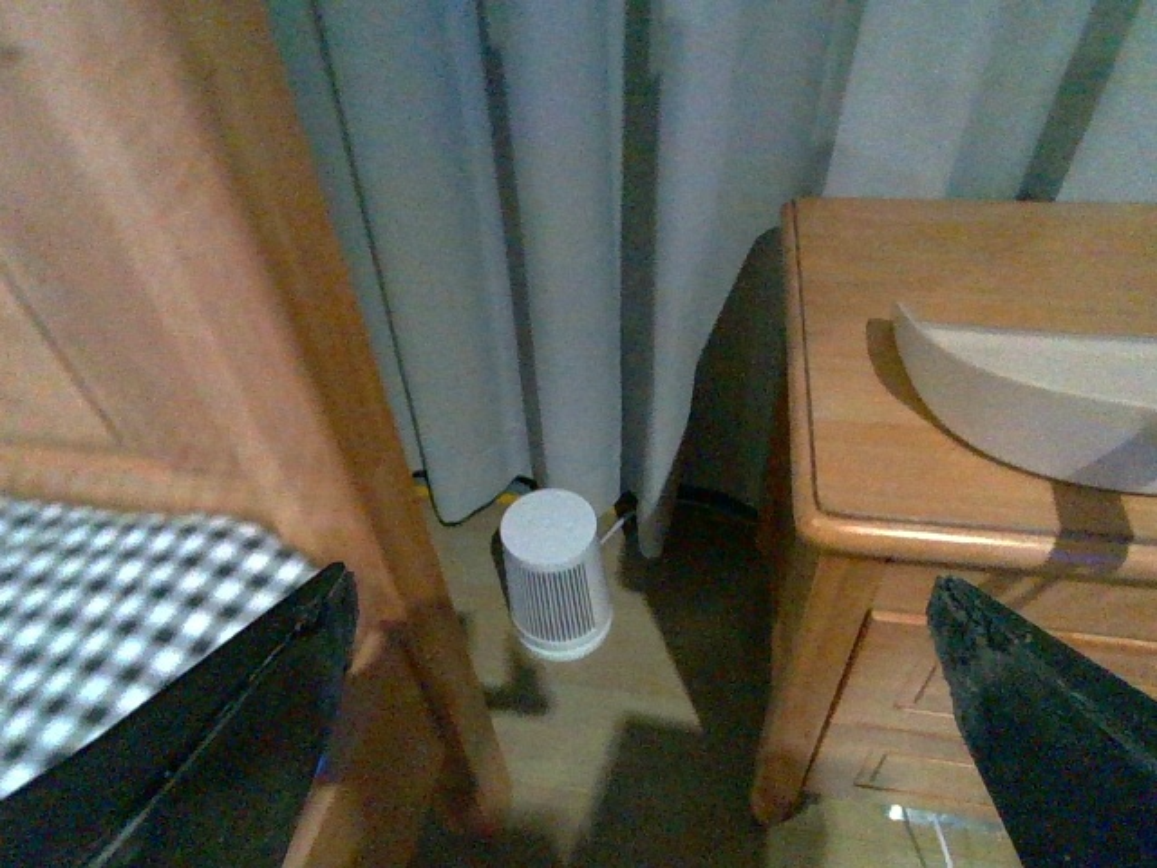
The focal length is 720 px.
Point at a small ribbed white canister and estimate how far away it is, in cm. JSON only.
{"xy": [555, 570], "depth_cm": 79.2}
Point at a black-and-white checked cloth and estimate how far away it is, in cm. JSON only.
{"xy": [109, 617], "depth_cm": 38.2}
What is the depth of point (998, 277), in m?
0.54
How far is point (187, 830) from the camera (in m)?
0.06
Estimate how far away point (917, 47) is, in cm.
56.2
